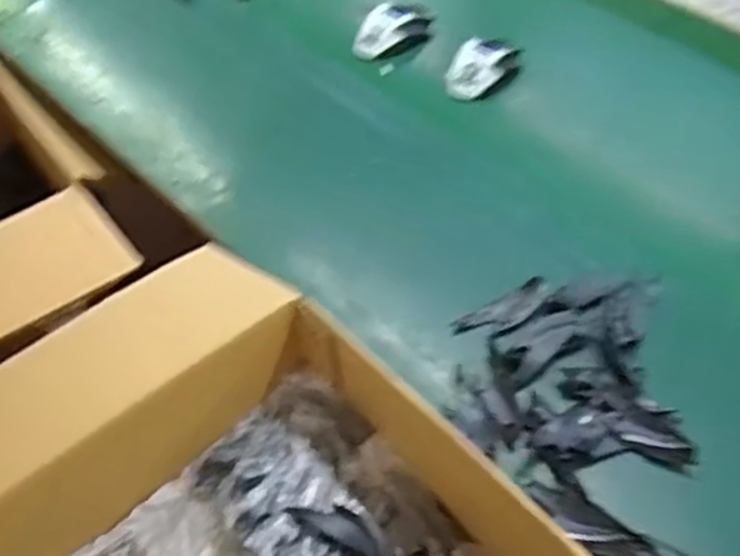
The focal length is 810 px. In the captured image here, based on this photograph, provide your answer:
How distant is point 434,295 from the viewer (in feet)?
2.725

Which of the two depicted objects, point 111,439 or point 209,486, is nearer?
point 111,439

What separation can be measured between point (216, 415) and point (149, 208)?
14.37 inches

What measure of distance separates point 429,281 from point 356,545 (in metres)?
0.291

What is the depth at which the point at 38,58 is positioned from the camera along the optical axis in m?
1.145

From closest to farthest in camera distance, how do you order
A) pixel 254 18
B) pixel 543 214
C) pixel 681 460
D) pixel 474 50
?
1. pixel 681 460
2. pixel 543 214
3. pixel 474 50
4. pixel 254 18

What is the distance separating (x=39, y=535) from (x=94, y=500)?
5.0cm

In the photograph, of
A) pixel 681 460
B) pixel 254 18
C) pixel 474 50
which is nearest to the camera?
pixel 681 460

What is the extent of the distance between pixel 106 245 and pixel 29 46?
36.5 centimetres

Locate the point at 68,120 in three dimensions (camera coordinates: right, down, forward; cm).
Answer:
(-41.5, -21.7, 108.9)

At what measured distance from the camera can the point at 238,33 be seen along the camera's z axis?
120.4 cm

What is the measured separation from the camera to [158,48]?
4.058 ft

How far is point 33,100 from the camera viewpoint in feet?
3.673

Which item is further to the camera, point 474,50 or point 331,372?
point 474,50

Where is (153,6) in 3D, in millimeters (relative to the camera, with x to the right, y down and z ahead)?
(-339, -424, 1245)

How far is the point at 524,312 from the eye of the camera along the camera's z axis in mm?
800

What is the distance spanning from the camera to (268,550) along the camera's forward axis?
0.654 metres

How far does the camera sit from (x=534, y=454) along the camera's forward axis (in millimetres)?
716

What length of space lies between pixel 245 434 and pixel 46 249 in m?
0.436

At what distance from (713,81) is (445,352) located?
0.727 metres

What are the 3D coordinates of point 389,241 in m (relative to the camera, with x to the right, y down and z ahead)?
(0.020, -0.039, 0.863)

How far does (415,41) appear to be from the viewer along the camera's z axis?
108.9cm
